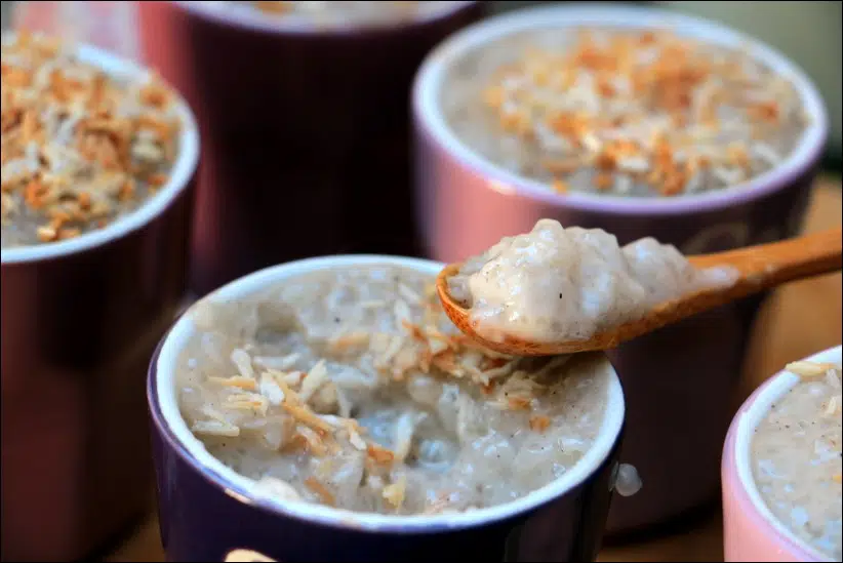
- Relative to the camera, is the creamy pudding on spoon at (573,283) nearer than point (752,307)? Answer yes or no.
- yes
- Is point (447,61) less than 30 in out from the lens? Answer yes or no.
- yes
- Work out how far point (637,386) is from the camera's viewpoint. Use inches.
- It's 12.5 in away.
- How far apart, point to point, are the creamy pudding on spoon at (573,283) and point (447,61)? Use inches.
- They're about 4.2 in apart.
- Camera distance of point (188,61)? Use inches.
- I'd say 13.8 in.
- Now find how far point (752,307) is from point (188,61). Use inches.
- My estimate is 4.7 in.
